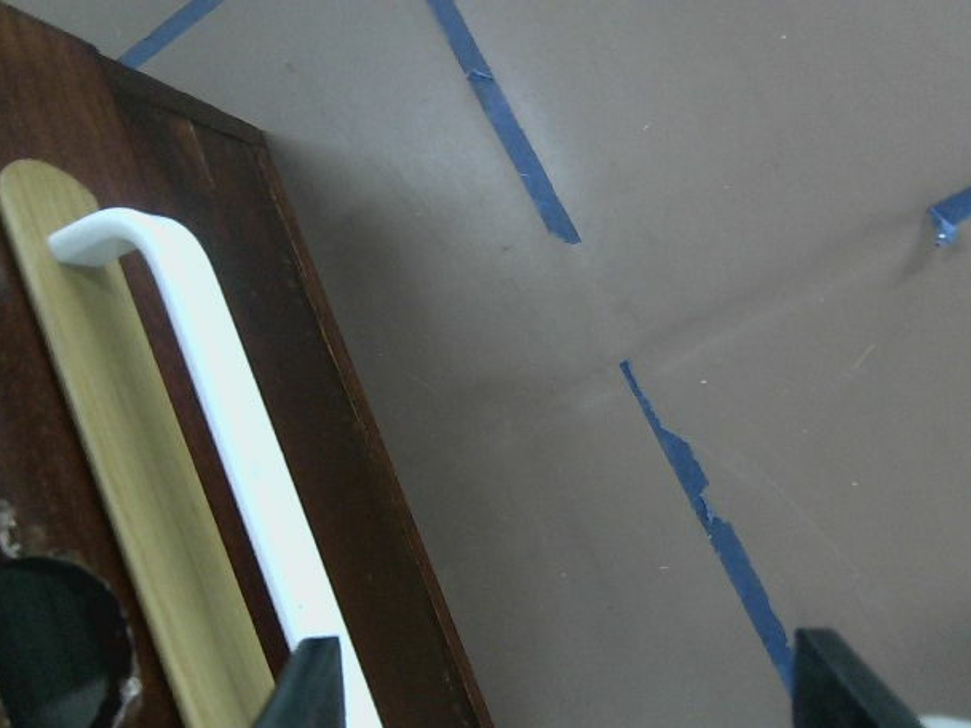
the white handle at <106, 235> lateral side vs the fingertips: Left.
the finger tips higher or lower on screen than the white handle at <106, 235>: Lower.
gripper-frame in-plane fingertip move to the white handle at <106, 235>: Left by 10 cm, then up by 9 cm.
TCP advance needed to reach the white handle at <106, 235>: 2 cm.
